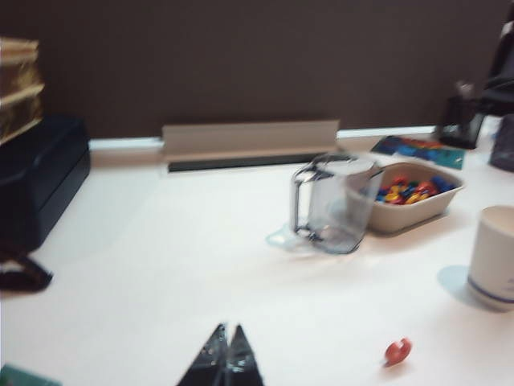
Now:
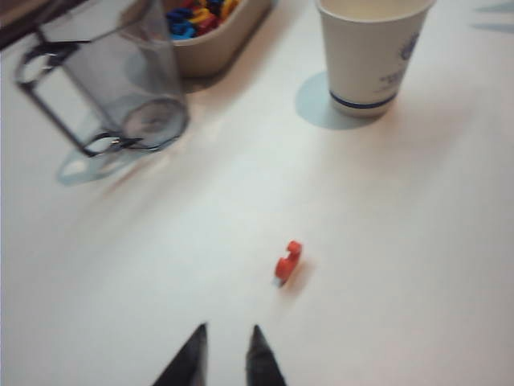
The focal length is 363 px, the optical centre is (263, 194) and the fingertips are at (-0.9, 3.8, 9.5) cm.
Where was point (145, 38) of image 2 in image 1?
[364, 193]
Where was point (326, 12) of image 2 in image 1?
[486, 223]
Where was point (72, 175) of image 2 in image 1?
[274, 242]
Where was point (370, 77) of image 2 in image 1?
[502, 275]
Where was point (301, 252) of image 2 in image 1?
[409, 351]
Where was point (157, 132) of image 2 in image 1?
[334, 244]
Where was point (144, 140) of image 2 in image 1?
[326, 244]
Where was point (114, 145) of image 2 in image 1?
[309, 237]
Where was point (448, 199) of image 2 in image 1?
out of view
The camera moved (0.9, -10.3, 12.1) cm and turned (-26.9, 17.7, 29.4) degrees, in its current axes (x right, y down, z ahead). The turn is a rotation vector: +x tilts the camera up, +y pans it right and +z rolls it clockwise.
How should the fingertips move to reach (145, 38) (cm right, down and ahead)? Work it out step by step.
Match in image 1: (364, 193)
Lens distortion: small
Without the rotation = (364, 193) rotated by (26.9, -17.7, -29.4) degrees = (196, -9)
Disparity in x = 196 - 145 = 51 px
Pixels from centre = 196 - 263 = -67 px
Depth = (focal length * move right - pixels from centre * move ahead) / disparity = (363 * 0.9 - (-67) * 12.1) / 51 = (326.7 - (-810.7)) / 51 = 1137.4 / 51 = 22.3 cm
Right of the camera = (x - centre x) * depth / focal length = (145 - 263) * 22.3 / 363 = -7.2 cm
Down from the camera = (y - centre y) * depth / focal length = (38 - 194) * 22.3 / 363 = -9.6 cm
Offset = (right, down, depth) - fingertips = (-7.2, -9.6, 22.3) - (-0.9, 3.8, 9.5) = (-6.3, -13.4, 12.8) cm
Would closing now pinch that exact spot? no
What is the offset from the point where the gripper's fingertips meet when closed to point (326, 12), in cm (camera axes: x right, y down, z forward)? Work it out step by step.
Match in image 1: (486, 223)
Lens distortion: small
Without the rotation = (486, 223) rotated by (26.9, -17.7, -29.4) degrees = (317, -32)
Disparity in y = -32 - 12 = -44 px
Pixels from centre = -32 - 194 = -226 px
Depth = (focal length * move down - pixels from centre * move ahead) / disparity = (363 * (-10.3) - (-226) * 12.1) / (-44) = (-3738.9 - (-2734.6)) / (-44) = -1004.3 / (-44) = 22.8 cm
Right of the camera ~ 3.9 cm
Down from the camera ~ -11.3 cm
Offset = (right, down, depth) - fingertips = (3.9, -11.3, 22.8) - (-0.9, 3.8, 9.5) = (4.8, -15.1, 13.3) cm
Would closing now pinch that exact spot? no
